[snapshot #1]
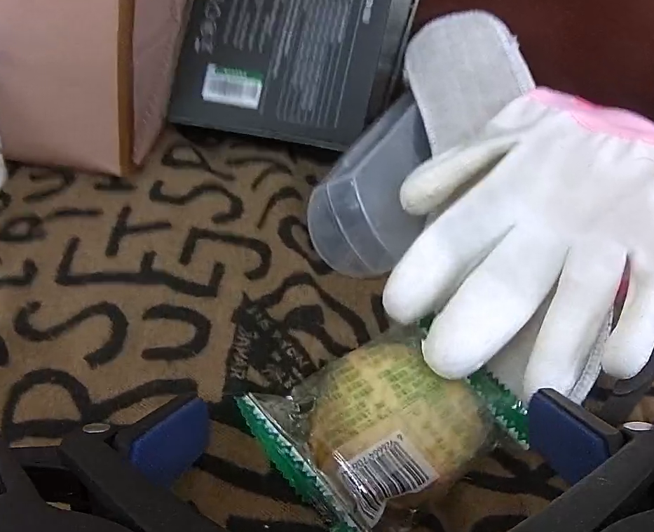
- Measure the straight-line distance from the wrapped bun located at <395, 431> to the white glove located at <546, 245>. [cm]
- 8.4 centimetres
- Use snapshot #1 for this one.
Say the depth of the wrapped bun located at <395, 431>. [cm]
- 14.2 centimetres
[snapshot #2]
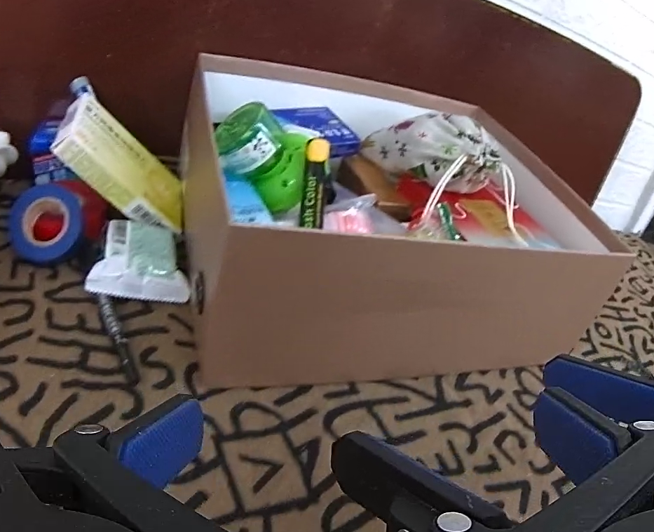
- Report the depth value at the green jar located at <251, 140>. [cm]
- 32.7 centimetres
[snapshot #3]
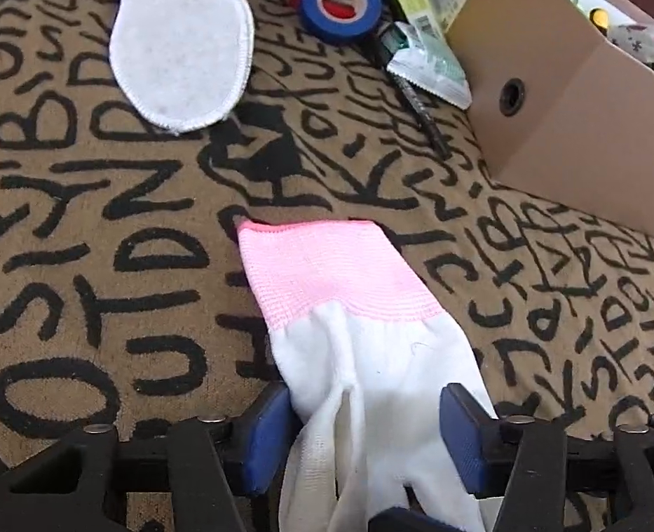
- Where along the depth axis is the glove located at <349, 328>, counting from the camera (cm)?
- 15.7 centimetres
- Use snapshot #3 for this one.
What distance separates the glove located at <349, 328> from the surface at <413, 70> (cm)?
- 23.7 centimetres
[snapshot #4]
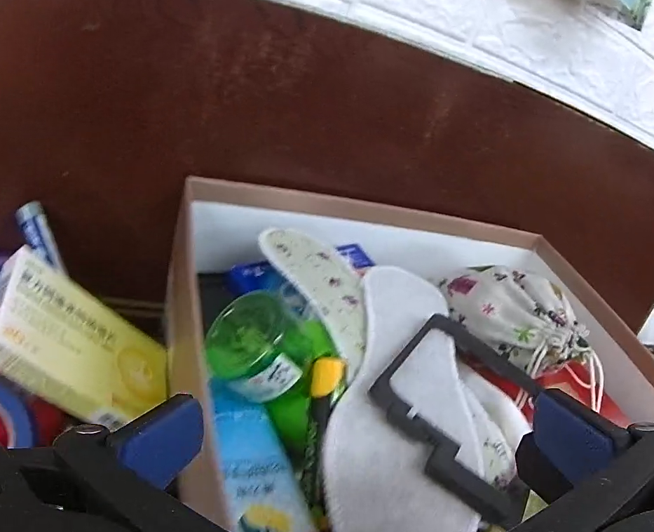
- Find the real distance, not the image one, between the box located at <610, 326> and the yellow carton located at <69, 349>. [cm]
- 36.3 centimetres
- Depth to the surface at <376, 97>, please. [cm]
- 34.1 centimetres
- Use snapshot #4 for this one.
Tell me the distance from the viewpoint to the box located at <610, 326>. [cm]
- 35.3 centimetres
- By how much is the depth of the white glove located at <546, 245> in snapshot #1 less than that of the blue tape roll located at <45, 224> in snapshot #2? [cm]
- 17.7 centimetres
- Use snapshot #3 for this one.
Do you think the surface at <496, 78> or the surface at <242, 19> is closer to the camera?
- The surface at <242, 19>
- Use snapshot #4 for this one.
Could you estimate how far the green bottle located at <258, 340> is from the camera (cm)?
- 22.4 centimetres
